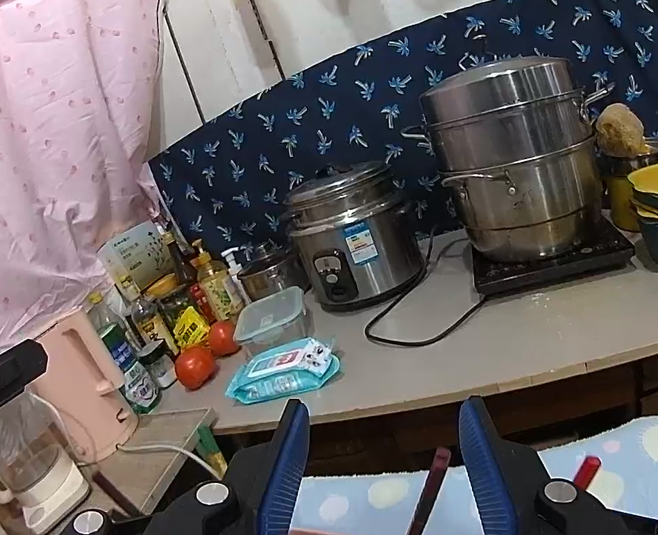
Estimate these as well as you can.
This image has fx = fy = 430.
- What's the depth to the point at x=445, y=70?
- 89.2 centimeters
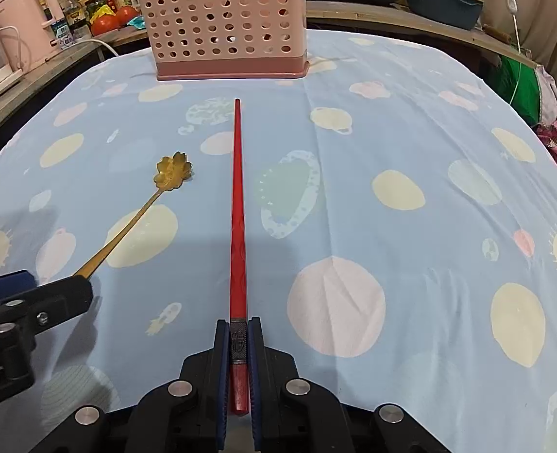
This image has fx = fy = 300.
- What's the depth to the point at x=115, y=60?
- 42.9 centimeters
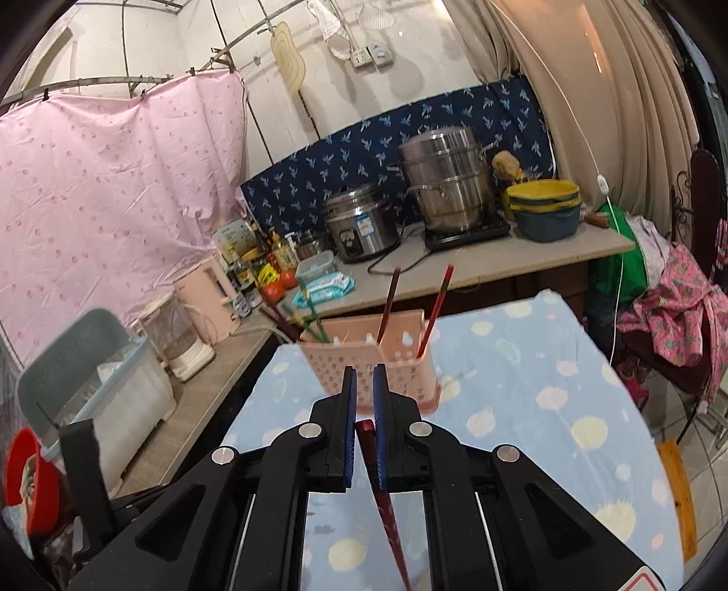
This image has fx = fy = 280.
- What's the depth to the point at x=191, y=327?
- 74.8 centimeters
